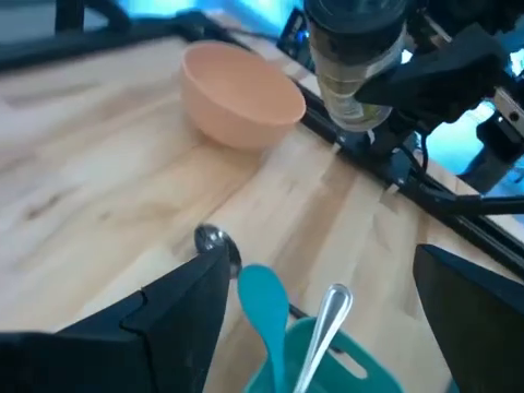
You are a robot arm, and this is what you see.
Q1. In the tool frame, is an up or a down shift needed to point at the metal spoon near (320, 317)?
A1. Go down.

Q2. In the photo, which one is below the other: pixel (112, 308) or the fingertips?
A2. Pixel (112, 308) appears below the fingertips in the photo.

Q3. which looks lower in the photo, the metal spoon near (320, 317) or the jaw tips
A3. The metal spoon near (320, 317) is lower in the photo.

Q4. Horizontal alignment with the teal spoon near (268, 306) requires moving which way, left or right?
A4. Left.

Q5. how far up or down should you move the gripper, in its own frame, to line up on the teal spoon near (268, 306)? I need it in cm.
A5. Move the gripper 10.0 centimeters down.

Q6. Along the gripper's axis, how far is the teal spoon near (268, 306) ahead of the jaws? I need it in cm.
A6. 11.1 centimeters along the approach axis.

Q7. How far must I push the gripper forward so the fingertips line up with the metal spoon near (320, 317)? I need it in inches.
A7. Approximately 4.3 inches.

